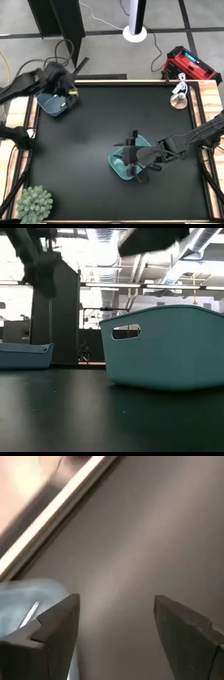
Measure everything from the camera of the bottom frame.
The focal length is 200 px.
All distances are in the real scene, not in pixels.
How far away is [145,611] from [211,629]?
9.72 inches

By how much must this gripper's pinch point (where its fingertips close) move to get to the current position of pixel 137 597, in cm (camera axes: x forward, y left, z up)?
(20.7, -3.5, -2.6)

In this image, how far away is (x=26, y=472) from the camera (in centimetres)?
40.3

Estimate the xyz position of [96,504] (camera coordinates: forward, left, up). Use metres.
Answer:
(0.353, 0.028, 0.111)

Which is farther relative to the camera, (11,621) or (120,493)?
(120,493)

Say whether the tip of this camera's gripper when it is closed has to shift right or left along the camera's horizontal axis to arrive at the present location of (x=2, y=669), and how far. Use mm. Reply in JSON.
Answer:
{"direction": "left", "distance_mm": 24}

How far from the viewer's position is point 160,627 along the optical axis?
0.098 meters

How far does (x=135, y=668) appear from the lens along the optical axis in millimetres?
293

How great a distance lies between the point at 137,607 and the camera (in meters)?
0.313

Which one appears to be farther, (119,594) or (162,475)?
(162,475)

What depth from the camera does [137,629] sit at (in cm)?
30.5

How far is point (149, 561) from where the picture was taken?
332 millimetres

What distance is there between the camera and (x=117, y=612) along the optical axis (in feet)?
1.017

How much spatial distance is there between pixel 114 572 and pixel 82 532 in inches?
3.45

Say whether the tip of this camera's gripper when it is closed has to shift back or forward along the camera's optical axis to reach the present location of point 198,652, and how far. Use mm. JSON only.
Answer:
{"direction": "back", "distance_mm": 42}

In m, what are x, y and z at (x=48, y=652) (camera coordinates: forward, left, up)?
(0.059, 0.019, -0.026)

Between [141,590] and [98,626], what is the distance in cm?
8.7

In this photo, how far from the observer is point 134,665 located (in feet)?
0.963

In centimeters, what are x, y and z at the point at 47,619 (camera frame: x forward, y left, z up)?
(7.4, 2.4, -1.9)

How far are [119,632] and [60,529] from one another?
0.193 metres

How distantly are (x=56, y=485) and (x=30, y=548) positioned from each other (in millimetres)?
151

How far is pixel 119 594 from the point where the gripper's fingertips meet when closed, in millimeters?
208

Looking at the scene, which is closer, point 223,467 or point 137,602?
point 137,602

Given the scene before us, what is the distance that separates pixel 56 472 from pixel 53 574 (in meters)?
0.215

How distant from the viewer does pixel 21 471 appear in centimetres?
40.5
